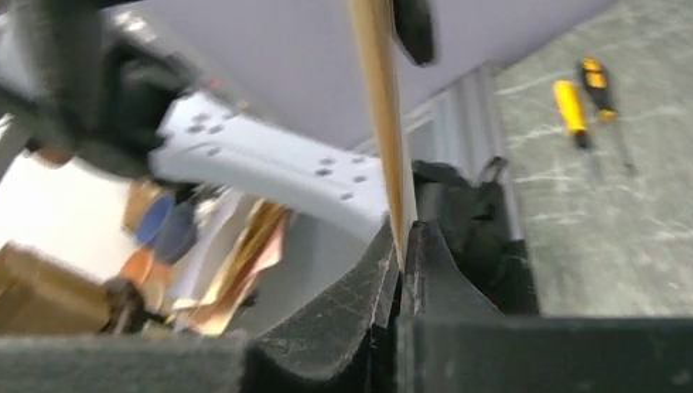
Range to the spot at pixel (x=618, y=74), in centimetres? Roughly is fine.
Roughly 61 centimetres.
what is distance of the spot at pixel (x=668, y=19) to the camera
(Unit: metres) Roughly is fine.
I'd estimate 0.59 metres.
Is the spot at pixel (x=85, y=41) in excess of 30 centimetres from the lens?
No
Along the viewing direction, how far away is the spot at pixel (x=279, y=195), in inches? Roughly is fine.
It's 21 inches away.
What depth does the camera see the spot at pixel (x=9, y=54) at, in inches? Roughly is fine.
17 inches.
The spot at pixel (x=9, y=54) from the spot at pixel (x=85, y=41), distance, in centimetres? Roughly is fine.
I'd say 35 centimetres.
